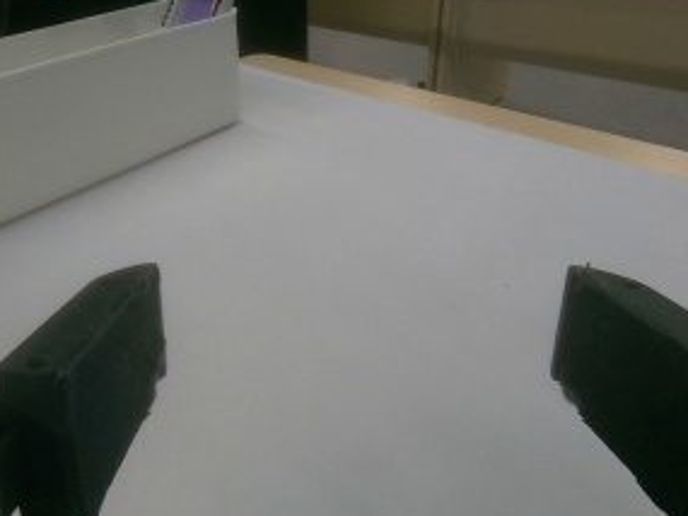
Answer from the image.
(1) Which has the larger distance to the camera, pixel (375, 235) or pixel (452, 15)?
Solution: pixel (452, 15)
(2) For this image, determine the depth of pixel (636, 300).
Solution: approximately 8.6 cm
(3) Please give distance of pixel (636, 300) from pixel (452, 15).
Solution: approximately 176.5 cm
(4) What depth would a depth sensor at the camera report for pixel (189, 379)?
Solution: approximately 23.8 cm
